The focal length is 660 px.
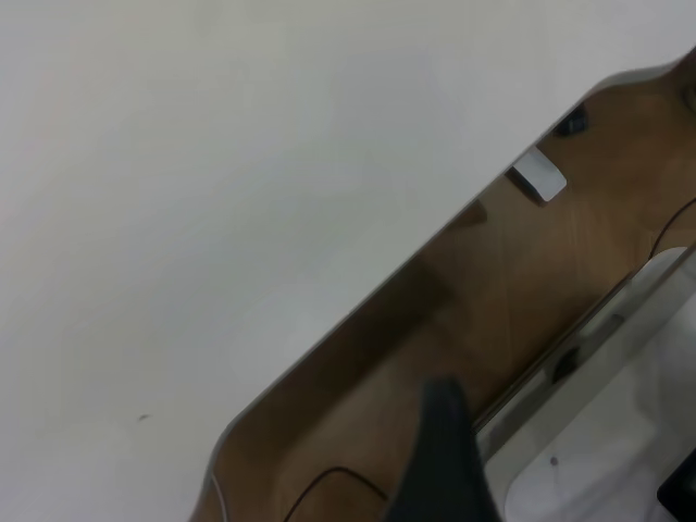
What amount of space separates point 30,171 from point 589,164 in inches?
35.04

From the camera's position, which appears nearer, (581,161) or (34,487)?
(34,487)

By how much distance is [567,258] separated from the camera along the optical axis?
1028 millimetres

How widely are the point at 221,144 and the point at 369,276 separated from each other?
0.405 ft

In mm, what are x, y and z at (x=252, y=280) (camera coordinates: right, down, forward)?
(-58, 7, 387)

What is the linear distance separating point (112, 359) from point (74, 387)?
0.078 ft

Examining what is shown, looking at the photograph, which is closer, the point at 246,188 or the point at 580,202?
the point at 246,188

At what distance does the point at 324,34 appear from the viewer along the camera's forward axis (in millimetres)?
438

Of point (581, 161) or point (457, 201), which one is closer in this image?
point (457, 201)

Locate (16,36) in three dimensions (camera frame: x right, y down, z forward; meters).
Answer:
(-0.211, -0.146, 0.423)

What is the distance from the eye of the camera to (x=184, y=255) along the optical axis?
15.30 inches

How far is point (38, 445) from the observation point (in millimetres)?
352

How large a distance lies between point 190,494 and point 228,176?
7.19 inches

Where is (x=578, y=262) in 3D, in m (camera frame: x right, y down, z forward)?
(0.344, -0.008, 1.026)

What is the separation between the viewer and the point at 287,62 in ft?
1.415

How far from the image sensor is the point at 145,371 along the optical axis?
367 mm

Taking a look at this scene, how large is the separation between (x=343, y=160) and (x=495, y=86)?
4.45 inches

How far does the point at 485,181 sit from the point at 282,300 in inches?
5.85

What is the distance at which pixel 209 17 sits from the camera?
43.7 cm

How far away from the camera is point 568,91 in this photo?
44.0cm

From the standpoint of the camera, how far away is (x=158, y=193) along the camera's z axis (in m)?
0.399
